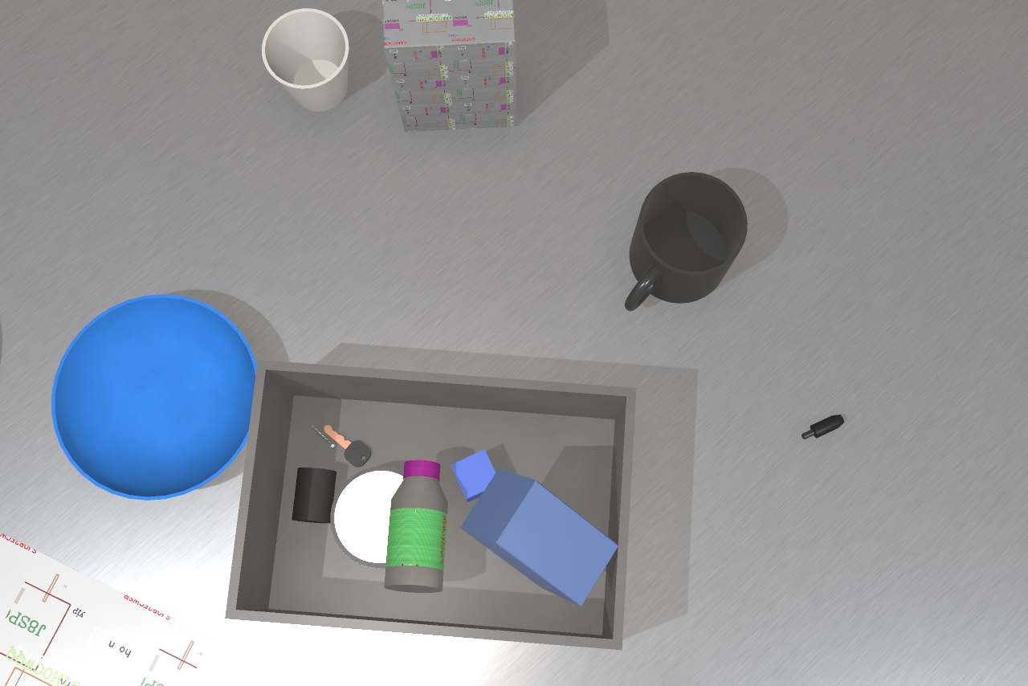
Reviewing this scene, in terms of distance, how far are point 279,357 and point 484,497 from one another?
0.264 m

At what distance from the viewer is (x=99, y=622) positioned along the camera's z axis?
3.272 feet

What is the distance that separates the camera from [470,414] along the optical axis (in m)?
1.032

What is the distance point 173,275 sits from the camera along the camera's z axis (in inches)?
41.90

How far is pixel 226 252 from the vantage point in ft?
3.506

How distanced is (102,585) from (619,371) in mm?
486

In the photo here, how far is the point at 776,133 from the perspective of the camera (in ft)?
3.579

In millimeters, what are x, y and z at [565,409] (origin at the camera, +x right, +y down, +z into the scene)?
(44, 57, 997)

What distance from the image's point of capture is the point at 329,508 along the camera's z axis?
99.2 cm

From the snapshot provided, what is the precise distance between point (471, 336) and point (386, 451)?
0.419 ft

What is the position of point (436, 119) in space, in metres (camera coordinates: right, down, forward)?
(-0.071, -0.205, 1.068)

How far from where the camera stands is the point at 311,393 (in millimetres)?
1017

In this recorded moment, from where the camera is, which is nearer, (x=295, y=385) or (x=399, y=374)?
(x=399, y=374)

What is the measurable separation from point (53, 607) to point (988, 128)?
94.5 cm

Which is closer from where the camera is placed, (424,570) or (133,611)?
(424,570)

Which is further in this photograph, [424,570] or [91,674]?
[91,674]

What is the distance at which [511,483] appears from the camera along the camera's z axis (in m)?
0.879
